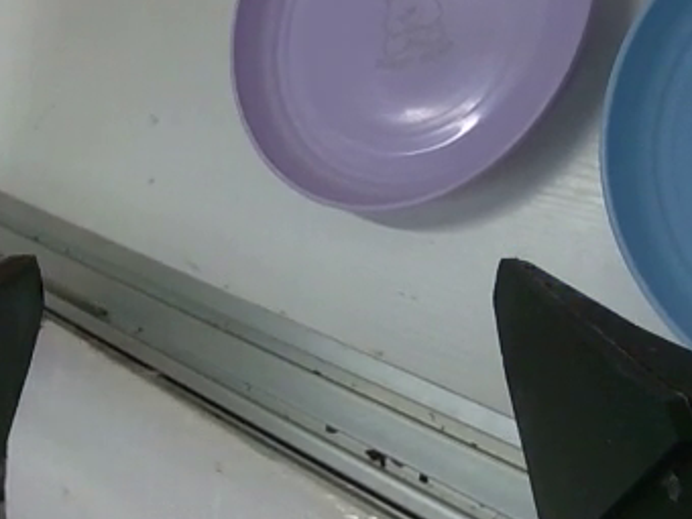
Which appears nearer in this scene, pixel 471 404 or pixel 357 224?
pixel 471 404

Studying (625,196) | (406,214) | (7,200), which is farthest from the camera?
(7,200)

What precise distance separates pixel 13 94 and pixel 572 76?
443 mm

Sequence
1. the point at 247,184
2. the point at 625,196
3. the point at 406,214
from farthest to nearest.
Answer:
the point at 247,184, the point at 406,214, the point at 625,196

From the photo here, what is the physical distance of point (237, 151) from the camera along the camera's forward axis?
0.450m

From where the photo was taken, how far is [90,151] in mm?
533

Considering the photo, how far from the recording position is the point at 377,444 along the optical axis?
38.9 cm

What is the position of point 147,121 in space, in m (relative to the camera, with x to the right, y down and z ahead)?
(-0.127, -0.089, 0.499)

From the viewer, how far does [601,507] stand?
10.3 centimetres

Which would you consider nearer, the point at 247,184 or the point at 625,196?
the point at 625,196

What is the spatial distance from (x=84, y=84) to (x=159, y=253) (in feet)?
0.497

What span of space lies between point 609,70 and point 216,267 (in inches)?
9.30

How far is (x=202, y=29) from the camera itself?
1.563 ft

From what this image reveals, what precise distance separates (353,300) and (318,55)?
13.2 cm

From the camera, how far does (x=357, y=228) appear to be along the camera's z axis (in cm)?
39.9

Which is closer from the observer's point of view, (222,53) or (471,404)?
(471,404)

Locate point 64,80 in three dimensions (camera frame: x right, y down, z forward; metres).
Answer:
(-0.205, -0.130, 0.559)

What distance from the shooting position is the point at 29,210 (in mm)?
573

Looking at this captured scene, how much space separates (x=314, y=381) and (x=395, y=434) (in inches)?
2.07

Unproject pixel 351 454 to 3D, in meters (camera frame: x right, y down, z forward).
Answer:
(0.002, 0.094, 0.402)

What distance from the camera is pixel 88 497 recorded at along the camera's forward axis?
49.4 cm

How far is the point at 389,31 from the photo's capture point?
394 millimetres

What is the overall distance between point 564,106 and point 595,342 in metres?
0.256
